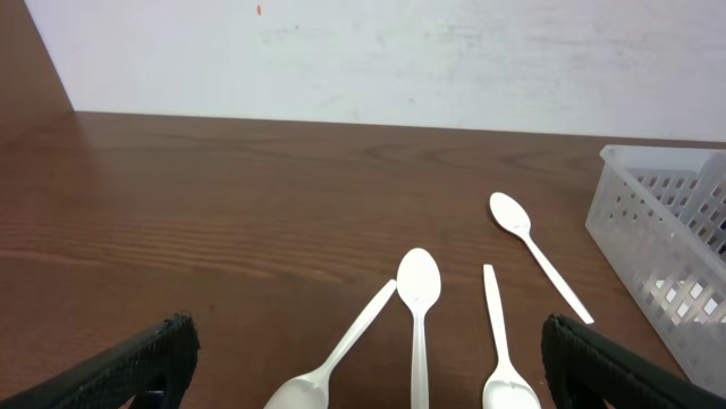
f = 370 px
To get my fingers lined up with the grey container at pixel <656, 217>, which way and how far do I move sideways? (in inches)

My estimate is 9 in to the right.

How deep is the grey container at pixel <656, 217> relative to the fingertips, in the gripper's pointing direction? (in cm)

Looks like 18 cm.

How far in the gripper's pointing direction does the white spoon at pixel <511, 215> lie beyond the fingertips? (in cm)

Still 28 cm.

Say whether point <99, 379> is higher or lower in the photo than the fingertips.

In the photo, point <99, 379> appears lower than the fingertips.

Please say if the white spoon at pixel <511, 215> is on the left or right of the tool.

That's right.

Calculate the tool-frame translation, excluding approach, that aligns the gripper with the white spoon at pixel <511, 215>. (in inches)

Move 6 in to the right and 4 in down.

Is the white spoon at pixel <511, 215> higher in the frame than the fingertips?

Yes.

